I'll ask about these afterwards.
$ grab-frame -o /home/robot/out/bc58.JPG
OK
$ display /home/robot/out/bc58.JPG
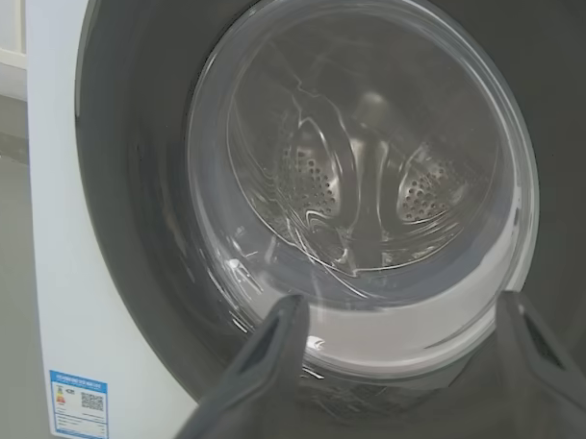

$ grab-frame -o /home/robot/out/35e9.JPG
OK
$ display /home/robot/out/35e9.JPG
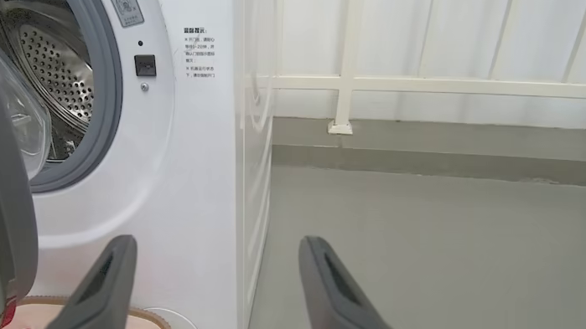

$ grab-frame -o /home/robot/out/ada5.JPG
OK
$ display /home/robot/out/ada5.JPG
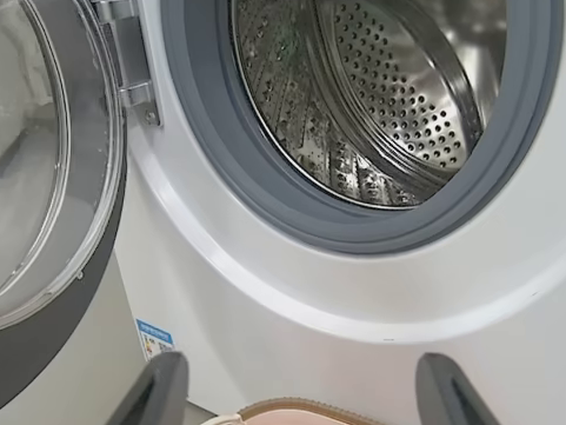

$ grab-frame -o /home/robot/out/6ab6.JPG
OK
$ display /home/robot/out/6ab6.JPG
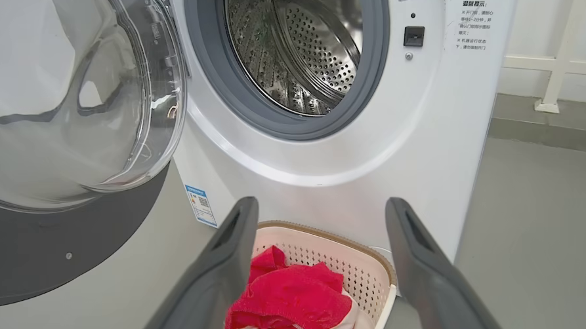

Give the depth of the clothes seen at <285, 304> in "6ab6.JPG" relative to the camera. Approximately 481 mm
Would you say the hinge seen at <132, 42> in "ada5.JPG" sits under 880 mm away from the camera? Yep
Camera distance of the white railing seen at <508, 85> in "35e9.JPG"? Approximately 1343 mm
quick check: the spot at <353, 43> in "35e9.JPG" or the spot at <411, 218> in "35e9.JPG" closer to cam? The spot at <411, 218> in "35e9.JPG"
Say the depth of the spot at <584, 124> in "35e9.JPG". Approximately 1433 mm
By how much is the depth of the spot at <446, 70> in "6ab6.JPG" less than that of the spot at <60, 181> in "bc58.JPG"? 123 mm
